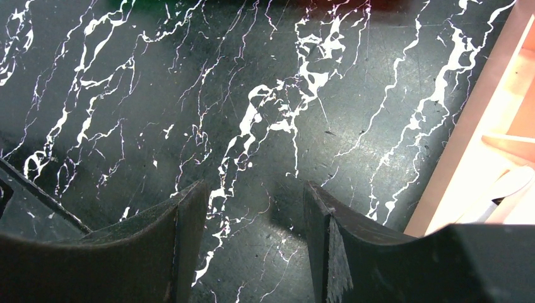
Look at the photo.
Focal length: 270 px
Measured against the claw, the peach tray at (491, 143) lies right.
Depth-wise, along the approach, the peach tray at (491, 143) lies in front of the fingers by 0.034 meters.
